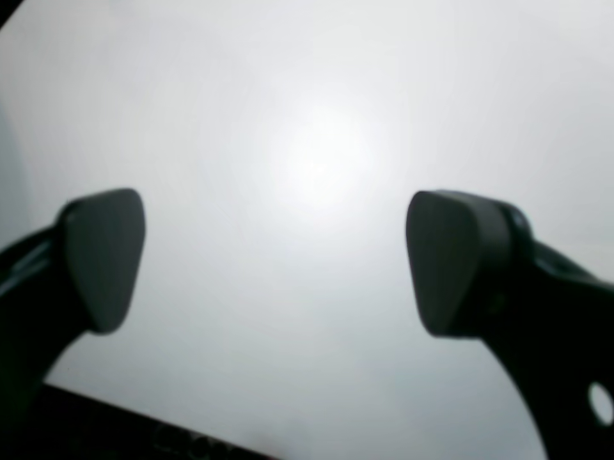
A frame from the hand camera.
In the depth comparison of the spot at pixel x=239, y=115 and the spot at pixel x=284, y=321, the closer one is the spot at pixel x=284, y=321.
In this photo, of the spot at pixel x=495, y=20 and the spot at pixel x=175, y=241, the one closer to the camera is the spot at pixel x=175, y=241.
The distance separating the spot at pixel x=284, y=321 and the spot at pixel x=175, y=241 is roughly 9.2 centimeters.
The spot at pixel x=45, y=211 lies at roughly 22.9 centimeters from the camera.
